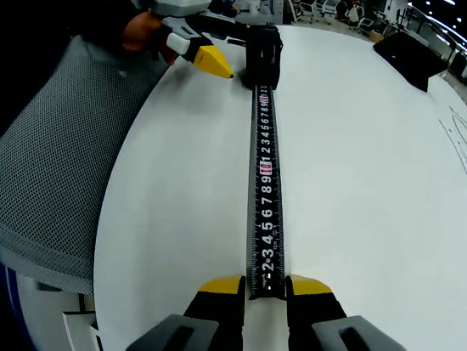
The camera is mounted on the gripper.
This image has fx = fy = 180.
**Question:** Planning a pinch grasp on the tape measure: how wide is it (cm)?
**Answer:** 2.3 cm.

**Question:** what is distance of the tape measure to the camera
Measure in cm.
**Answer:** 11.8 cm.

